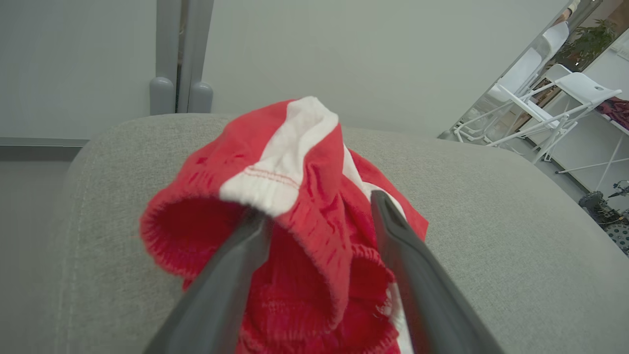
Q1. Give me the range from the camera to the spot at pixel (82, 312). Give it in m. Answer in a sentence.
A1. The range from the camera to the spot at pixel (82, 312) is 0.122m.

Q2. Quick one: depth of the seat at (491, 211), in m? Answer in a sentence.
A2. The camera depth at the seat at (491, 211) is 0.315m.

Q3. What depth would a depth sensor at the camera report for the spot at pixel (162, 172), in m? Answer in a sentence.
A3. From the lens, the spot at pixel (162, 172) is about 0.183m away.

Q4. quick q: the spot at pixel (89, 324) farther from cam than the spot at pixel (387, 80)?
A4. no

